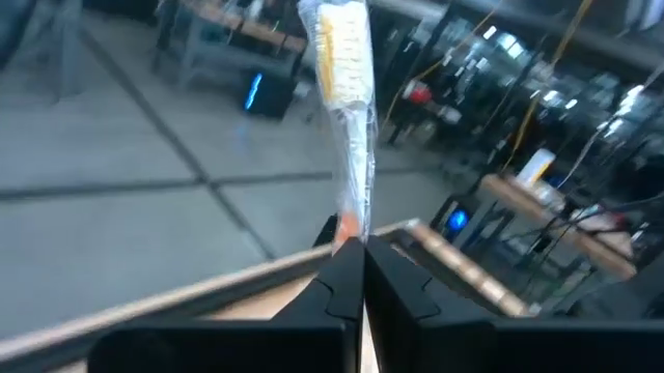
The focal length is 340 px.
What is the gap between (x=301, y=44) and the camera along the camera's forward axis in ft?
12.121

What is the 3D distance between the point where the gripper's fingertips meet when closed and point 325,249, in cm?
49.0

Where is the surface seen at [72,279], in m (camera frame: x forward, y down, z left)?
(1.241, 0.333, 0.978)

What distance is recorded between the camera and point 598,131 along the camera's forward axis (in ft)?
11.150

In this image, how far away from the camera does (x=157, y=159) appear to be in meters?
2.150

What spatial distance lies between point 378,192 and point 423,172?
1.507m

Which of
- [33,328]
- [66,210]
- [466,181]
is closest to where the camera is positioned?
[33,328]

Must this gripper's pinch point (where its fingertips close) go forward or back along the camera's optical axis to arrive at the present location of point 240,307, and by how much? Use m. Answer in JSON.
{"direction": "forward", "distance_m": 0.313}

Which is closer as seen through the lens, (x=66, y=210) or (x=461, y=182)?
(x=66, y=210)

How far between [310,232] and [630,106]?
11.309 feet

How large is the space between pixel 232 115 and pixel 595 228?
3.016 m

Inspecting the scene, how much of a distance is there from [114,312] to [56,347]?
5.5 centimetres

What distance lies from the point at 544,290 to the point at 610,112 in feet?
6.994

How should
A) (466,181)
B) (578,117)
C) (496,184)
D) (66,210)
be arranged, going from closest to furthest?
(66,210) < (496,184) < (578,117) < (466,181)

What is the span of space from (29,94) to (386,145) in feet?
12.549

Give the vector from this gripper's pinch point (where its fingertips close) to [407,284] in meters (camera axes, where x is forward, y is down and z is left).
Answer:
(-0.038, 0.001, -0.005)

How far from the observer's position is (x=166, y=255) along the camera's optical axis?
1529 mm

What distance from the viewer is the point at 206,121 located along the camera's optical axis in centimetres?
296.8

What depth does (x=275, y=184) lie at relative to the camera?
8.355ft

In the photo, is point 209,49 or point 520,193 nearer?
point 520,193

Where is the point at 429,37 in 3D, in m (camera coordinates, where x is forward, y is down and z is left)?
(4.187, -1.909, -1.186)

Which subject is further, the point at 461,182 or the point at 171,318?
the point at 461,182

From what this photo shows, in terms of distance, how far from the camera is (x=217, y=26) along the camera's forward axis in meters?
3.127

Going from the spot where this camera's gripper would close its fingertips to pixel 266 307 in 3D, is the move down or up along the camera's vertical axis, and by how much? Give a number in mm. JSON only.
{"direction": "down", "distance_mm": 135}

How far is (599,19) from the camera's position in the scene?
10.816ft

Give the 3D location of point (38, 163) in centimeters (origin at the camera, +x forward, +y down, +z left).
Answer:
(167.2, -13.5, 148.6)

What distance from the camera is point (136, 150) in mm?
2125
